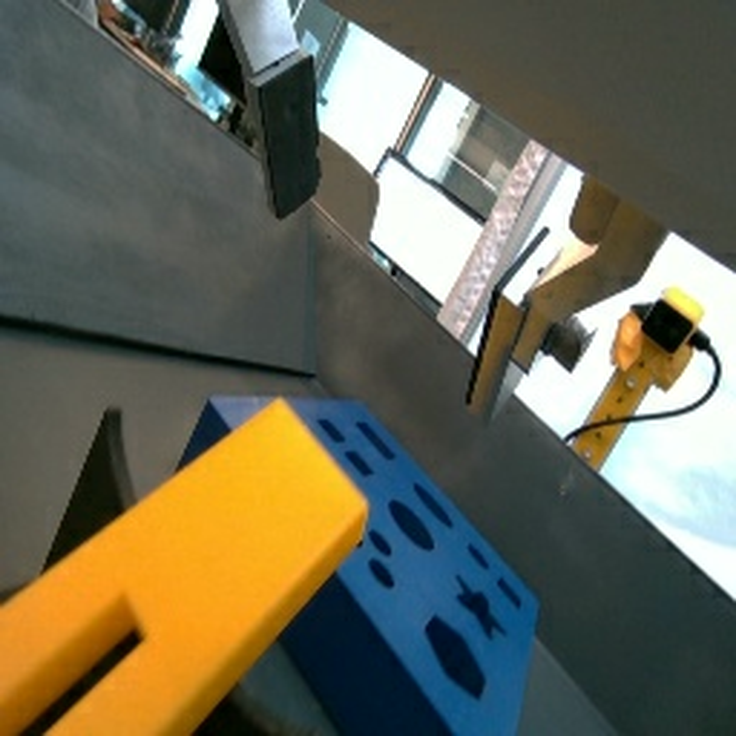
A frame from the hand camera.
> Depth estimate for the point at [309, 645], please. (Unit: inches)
10
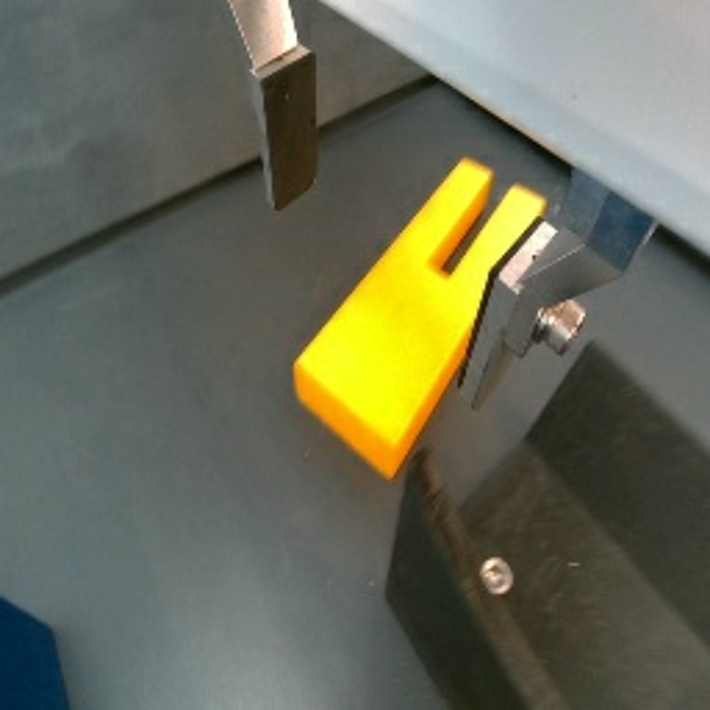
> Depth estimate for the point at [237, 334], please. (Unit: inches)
9
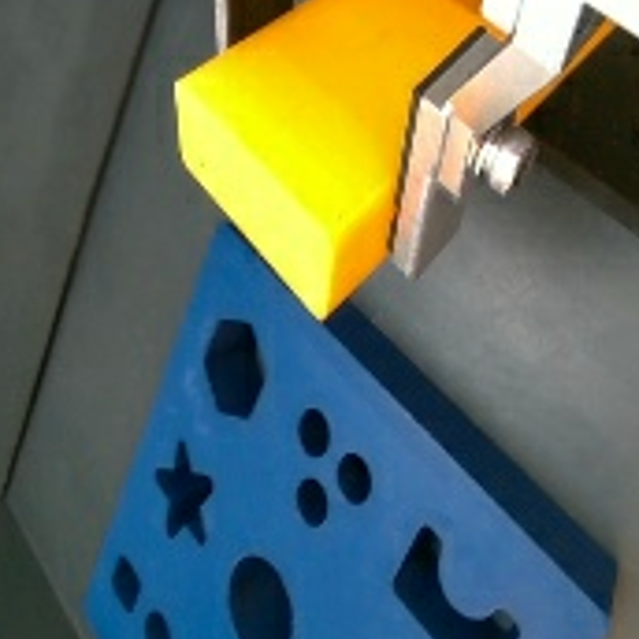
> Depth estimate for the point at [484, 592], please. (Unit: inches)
10
